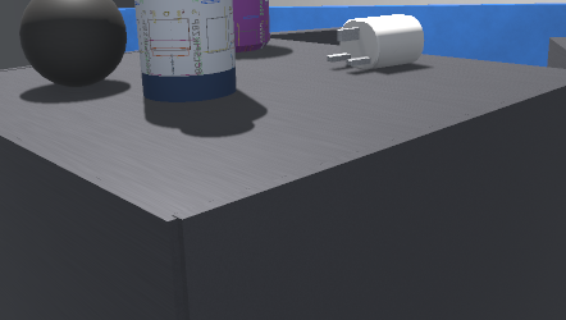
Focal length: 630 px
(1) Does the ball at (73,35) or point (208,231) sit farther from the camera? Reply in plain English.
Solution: The ball at (73,35), by depth.
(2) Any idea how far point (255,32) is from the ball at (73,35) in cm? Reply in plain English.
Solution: The distance is about 19.2 cm.
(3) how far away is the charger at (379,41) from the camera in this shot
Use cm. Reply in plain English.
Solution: It's about 41.8 cm away.
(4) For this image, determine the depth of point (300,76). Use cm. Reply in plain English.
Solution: Somewhere near 42.2 cm.
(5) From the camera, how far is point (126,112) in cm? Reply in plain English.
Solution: It's 33.9 cm away.
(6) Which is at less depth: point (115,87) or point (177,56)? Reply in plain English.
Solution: Point (177,56) is nearer.
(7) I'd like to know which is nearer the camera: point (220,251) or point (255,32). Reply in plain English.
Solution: Point (220,251) is closer to the camera.
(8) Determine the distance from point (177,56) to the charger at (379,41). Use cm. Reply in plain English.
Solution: Looks like 14.2 cm.
